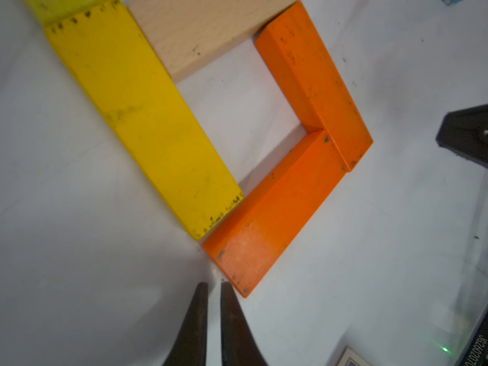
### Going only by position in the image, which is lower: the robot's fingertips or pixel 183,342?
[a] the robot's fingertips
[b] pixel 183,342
b

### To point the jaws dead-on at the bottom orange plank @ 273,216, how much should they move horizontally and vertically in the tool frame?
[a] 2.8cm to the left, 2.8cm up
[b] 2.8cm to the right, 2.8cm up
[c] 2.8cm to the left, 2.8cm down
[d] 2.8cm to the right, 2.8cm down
b

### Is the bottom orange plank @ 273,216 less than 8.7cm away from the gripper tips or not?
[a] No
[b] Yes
b

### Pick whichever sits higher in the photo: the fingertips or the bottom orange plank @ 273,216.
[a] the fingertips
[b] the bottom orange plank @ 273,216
b

